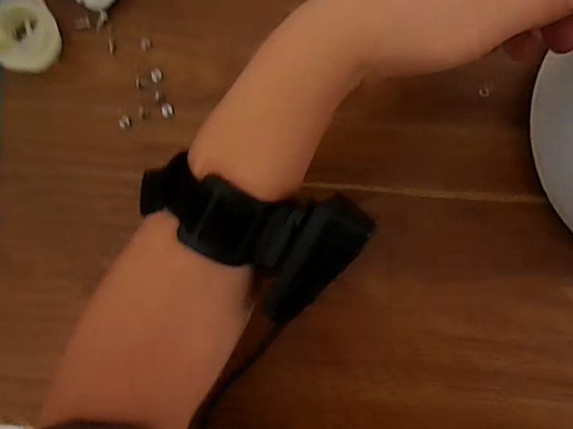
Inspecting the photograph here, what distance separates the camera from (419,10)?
0.618 ft

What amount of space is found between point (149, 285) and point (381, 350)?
169 mm

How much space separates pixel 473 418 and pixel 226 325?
184mm

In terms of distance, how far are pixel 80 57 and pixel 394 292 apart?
0.899 ft

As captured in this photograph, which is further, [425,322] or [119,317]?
[425,322]

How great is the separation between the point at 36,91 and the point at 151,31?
0.291 ft

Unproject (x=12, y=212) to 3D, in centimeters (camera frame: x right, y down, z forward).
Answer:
(-19.0, -0.1, 33.4)

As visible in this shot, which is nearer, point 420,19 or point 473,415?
point 420,19

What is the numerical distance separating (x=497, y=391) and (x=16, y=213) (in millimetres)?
349

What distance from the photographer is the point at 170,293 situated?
223 mm

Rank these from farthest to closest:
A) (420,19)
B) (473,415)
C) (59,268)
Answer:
(59,268) > (473,415) > (420,19)

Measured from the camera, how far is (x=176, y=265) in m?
0.22

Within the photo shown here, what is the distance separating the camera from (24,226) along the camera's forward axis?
13.30 inches

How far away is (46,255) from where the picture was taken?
0.34 meters

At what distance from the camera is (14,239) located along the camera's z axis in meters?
0.34

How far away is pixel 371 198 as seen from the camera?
0.32 meters

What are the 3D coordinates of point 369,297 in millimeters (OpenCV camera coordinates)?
(57, 57, 321)

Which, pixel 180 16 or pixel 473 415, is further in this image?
pixel 180 16

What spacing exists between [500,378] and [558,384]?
1.41 inches

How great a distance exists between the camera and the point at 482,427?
30.9 centimetres

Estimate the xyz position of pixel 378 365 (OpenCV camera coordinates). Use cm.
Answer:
(6.2, 10.2, 31.7)

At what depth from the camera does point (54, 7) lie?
1.115 ft

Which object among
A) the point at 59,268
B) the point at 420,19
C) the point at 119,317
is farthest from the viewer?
the point at 59,268
